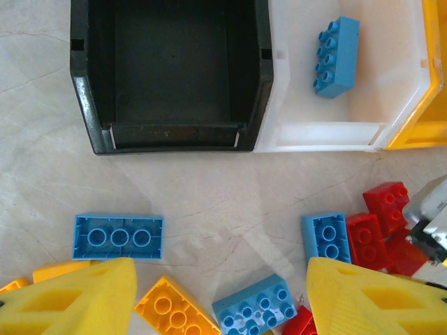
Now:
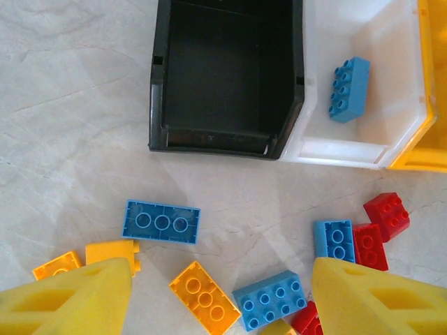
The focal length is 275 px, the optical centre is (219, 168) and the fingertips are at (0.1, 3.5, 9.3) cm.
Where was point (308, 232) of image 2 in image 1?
[297, 229]
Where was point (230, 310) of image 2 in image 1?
[207, 329]
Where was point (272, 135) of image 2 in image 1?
[241, 123]
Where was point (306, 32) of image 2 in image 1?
out of view
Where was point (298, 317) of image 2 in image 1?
[289, 327]
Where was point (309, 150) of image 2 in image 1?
[289, 136]
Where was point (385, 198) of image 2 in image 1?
[388, 188]
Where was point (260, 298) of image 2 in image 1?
[242, 312]
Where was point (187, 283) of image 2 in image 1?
[155, 303]
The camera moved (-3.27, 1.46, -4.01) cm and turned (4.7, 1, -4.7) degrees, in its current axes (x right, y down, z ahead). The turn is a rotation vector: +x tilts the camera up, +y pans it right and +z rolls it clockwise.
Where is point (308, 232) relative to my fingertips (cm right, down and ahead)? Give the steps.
Same point in image 1: (297, 229)
Lens distortion: small
With the camera's turn undone = (297, 229) rotated by (-4.7, -1, 4.7) degrees = (287, 259)
Parallax in y = 259 − 232 = 27 px
Pixels from centre = 259 − 168 = 91 px
Depth = (focal length × move down − pixels from centre × move ahead) ÷ parallax = (275 × 1.46 − 91 × (-4.01)) ÷ 27 = (401.5 − (-364.91)) ÷ 27 = 766.41 ÷ 27 = 28.4 cm
Right of the camera = (x − centre x) × depth ÷ focal length = (308 − 219) × 28.4 ÷ 275 = 9.2 cm
Down from the camera = (y − centre y) × depth ÷ focal length = (232 − 168) × 28.4 ÷ 275 = 6.6 cm
From the fingertips = (right, down, depth) − fingertips = (9.2, 6.6, 28.4) − (0.1, 3.5, 9.3) = (9.1, 3.1, 19.1) cm
Between the fingers? no
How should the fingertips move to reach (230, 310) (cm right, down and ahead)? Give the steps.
Same point in image 1: (207, 329)
Lens distortion: small
With the camera's turn undone = (207, 329) rotated by (-4.7, -1, 4.7) degrees = (187, 359)
Parallax in y = 359 − 310 = 49 px
Pixels from centre = 359 − 168 = 191 px
Depth = (focal length × move down − pixels from centre × move ahead) ÷ parallax = (275 × 1.46 − 191 × (-4.01)) ÷ 49 = (401.5 − (-765.91)) ÷ 49 = 1167.41 ÷ 49 = 23.8 cm
Right of the camera ≈ 0.9 cm
Down from the camera ≈ 12.4 cm
From the fingertips = (right, down, depth) − fingertips = (0.9, 12.4, 23.8) − (0.1, 3.5, 9.3) = (0.8, 8.9, 14.5) cm
Between the fingers? no
